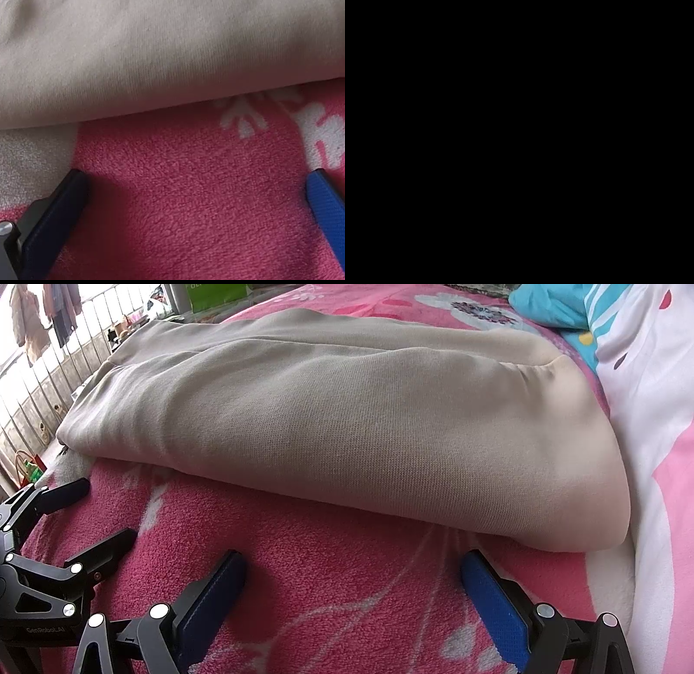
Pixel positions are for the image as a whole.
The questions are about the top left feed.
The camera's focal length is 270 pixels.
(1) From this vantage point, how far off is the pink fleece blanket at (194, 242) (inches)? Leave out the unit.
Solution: 3.8
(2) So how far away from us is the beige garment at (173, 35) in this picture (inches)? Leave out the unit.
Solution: 3.7
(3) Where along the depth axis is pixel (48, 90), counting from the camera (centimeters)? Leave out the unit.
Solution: 9.5
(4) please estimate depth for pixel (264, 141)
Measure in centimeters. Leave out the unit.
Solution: 11.4
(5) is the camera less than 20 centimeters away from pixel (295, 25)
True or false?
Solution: True.
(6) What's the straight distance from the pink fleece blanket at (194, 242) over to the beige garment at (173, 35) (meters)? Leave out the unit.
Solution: 0.077
